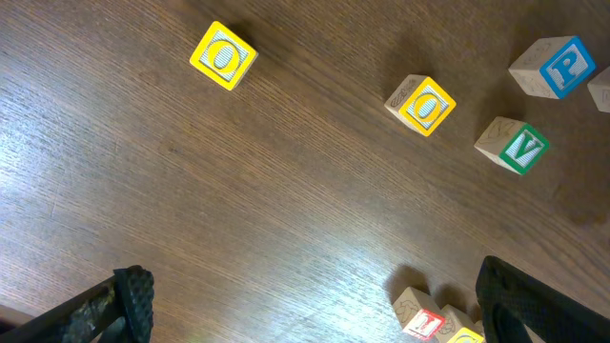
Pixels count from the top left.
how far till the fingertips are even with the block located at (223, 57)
13.2 centimetres
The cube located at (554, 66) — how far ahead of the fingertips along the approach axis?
15.1 centimetres
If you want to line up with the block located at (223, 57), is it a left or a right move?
Left
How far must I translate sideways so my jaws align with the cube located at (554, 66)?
17.1 centimetres right
